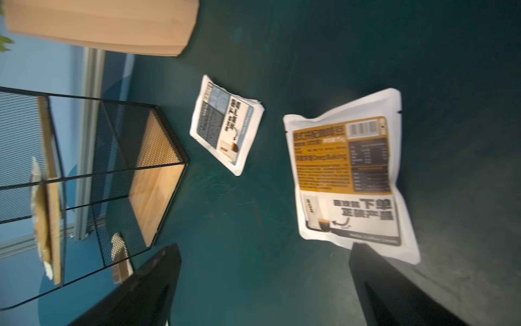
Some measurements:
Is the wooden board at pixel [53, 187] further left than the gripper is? Yep.
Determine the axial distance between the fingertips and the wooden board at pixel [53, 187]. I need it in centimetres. 12.7 centimetres forward.
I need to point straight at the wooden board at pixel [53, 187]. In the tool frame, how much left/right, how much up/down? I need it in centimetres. 27.1 centimetres left / 5.1 centimetres down.
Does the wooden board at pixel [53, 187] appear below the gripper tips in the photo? Nope.
